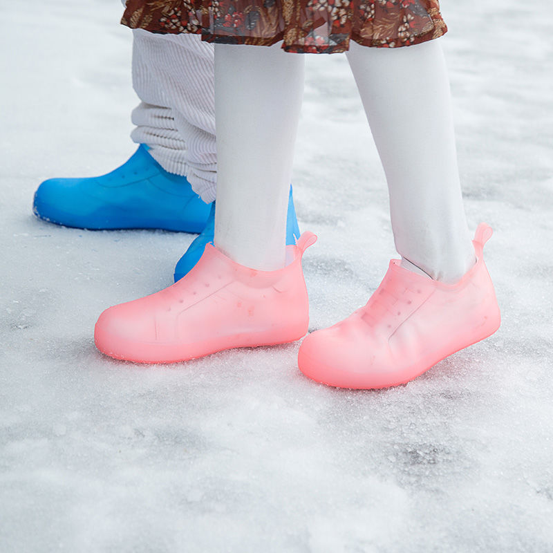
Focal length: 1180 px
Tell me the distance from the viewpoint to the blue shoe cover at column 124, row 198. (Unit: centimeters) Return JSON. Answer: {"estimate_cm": 167.8}
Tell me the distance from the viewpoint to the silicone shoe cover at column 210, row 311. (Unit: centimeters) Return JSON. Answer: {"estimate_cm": 134.8}
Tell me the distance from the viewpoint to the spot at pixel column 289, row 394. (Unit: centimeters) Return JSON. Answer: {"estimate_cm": 129.3}
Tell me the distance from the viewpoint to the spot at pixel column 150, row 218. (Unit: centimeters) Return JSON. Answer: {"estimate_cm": 168.9}
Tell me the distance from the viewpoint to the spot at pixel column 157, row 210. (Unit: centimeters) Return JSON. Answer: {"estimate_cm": 168.1}
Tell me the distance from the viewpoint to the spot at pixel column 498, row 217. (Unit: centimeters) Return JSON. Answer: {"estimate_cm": 182.4}
